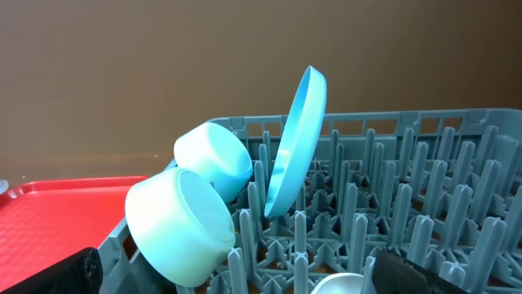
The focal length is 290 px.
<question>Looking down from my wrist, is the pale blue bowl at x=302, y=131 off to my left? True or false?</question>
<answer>false</answer>
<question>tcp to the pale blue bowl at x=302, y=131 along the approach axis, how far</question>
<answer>0.183 m</answer>
